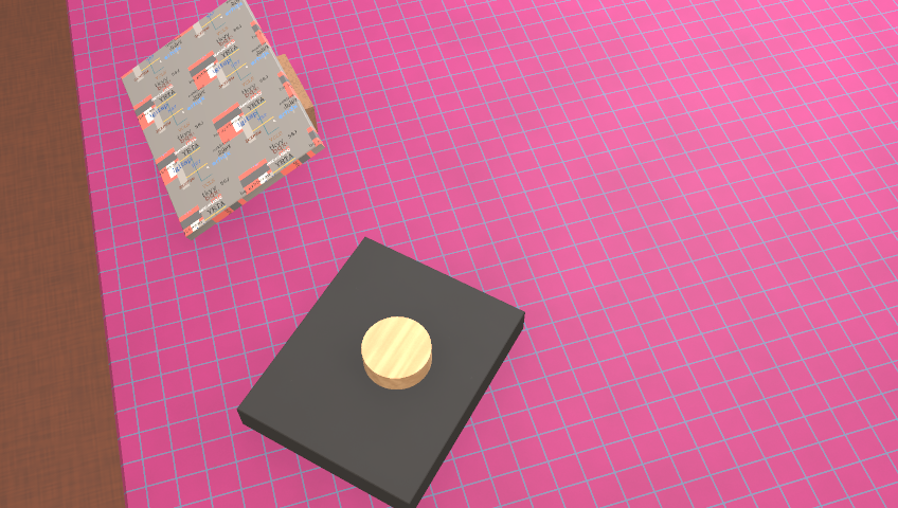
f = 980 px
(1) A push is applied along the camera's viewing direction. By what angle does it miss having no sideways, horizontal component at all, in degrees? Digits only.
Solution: 34
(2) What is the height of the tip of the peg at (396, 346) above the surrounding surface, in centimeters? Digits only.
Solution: 1.4
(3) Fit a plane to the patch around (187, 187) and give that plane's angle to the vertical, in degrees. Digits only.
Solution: 67
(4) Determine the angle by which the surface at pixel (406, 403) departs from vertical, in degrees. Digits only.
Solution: 90
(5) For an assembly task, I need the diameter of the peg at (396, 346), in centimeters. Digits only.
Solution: 4.1
